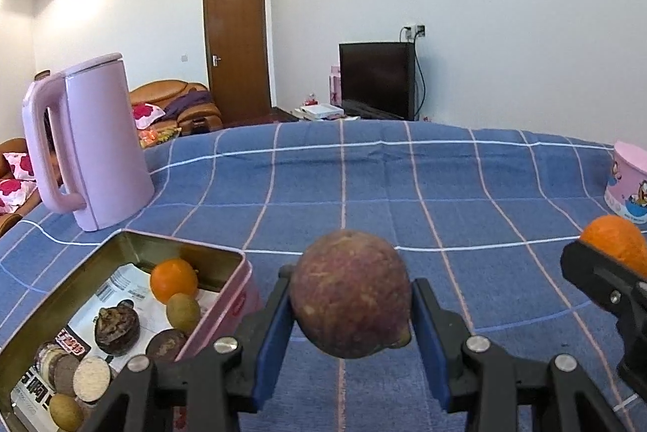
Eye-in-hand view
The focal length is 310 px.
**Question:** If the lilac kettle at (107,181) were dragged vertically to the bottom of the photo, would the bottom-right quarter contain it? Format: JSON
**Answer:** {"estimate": "no"}

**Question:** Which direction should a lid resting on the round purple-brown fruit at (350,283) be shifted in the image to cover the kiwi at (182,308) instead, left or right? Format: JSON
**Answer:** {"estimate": "left"}

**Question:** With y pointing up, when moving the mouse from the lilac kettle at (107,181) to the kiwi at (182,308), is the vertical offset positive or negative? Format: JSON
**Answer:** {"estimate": "negative"}

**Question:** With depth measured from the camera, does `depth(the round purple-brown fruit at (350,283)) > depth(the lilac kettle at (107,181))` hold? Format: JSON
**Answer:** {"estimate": "no"}

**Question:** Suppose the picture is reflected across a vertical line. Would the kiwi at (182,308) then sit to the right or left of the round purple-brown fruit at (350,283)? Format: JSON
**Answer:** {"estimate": "right"}

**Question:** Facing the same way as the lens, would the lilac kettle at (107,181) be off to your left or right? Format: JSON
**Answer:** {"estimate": "left"}

